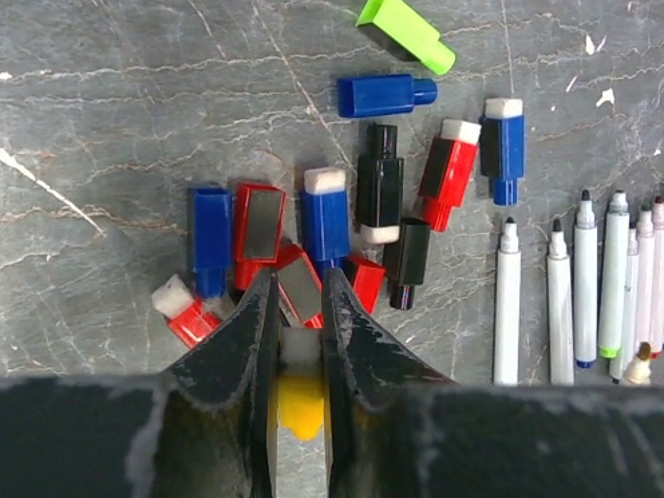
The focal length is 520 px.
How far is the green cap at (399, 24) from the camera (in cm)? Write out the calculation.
Actual span ≈ 3.5 cm
Edge pixels: (366, 4), (454, 57)
Span in the image = √((454 − 366)² + (57 − 4)²) = 103 px
Distance from the camera = focal length × actual span ÷ span in the image = 520 × 3.5 ÷ 103 = 17.7 cm
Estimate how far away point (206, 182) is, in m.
0.166
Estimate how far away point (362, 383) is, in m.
0.072
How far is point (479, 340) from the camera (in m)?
0.226
